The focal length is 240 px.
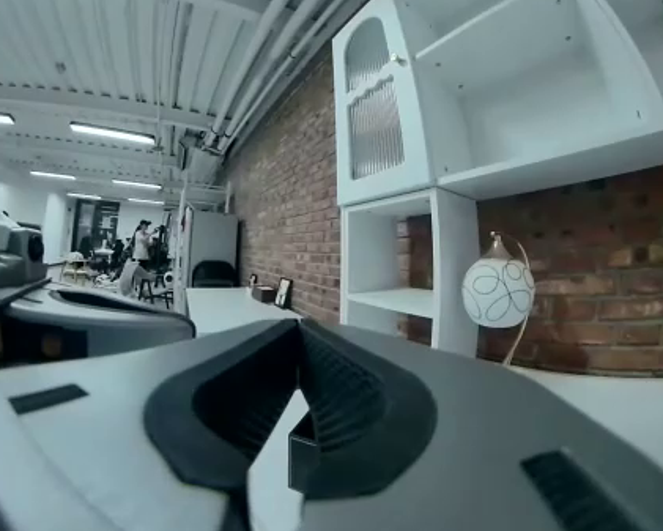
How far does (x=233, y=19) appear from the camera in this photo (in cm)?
109.6

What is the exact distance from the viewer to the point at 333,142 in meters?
1.17

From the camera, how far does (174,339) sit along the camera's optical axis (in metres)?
0.12

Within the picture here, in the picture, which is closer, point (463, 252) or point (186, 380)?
point (186, 380)

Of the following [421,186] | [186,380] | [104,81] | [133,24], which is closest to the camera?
[186,380]

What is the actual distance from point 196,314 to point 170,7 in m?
2.20

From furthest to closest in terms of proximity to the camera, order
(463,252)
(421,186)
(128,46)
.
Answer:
(128,46) → (463,252) → (421,186)

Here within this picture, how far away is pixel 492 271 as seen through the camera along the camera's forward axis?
0.38m

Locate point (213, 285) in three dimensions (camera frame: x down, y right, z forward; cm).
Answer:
(24.4, -116.8, 224.9)

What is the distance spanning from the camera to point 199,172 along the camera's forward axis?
11.356 feet

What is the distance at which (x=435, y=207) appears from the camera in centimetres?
44.7

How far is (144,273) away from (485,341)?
3.50 meters

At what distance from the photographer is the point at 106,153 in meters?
2.62

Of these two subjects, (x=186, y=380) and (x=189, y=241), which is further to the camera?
(x=189, y=241)

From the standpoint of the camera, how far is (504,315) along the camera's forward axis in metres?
0.36

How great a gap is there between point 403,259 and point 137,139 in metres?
3.37

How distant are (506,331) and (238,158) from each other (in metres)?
3.11

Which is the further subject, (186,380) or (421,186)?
(421,186)

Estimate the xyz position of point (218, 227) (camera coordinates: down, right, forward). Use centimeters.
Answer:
(-36.2, -118.9, 230.5)

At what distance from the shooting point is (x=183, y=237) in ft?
7.23

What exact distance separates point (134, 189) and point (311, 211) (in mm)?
3903

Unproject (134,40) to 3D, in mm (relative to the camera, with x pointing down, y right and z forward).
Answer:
(-1842, -1699, 1021)

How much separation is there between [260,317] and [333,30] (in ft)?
6.10
